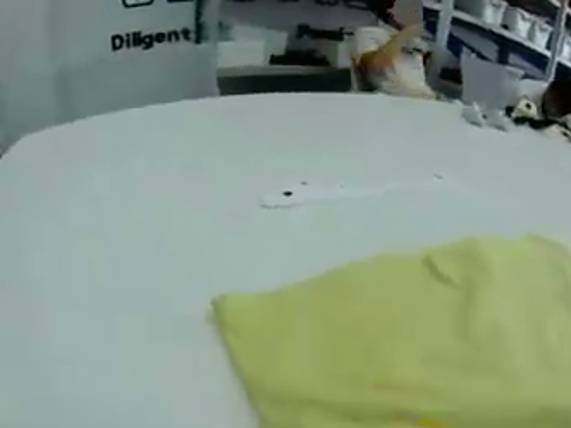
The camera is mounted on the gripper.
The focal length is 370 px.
As the crow flies, point (160, 167) to the thin white strip @ (341, 191) is 24.2cm.
Of the pair the pale yellow garment @ (434, 348) and the white table @ (86, 305), the one farther out is the white table.
From where the picture was taken, point (308, 81) is about 246.5cm away.
The thin white strip @ (341, 191) sits 41.5cm from the camera.
Point (377, 188) has a depth from the camera of 43.1cm.
Point (506, 129) is at a depth of 89.3cm.
